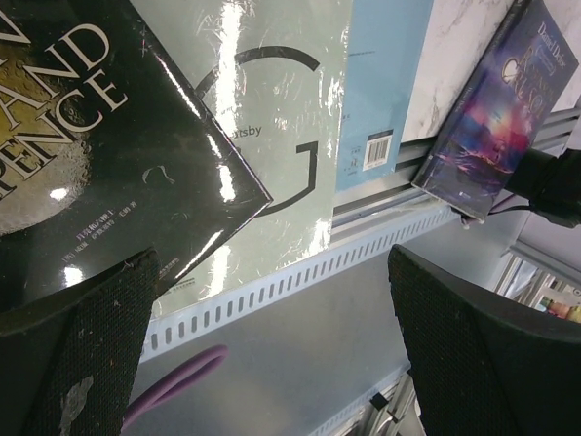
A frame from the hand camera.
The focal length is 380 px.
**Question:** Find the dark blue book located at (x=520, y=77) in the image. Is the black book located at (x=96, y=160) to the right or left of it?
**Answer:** left

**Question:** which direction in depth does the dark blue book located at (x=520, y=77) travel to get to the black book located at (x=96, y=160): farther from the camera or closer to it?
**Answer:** closer

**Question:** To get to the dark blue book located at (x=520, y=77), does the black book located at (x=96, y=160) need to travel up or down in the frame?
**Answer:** up

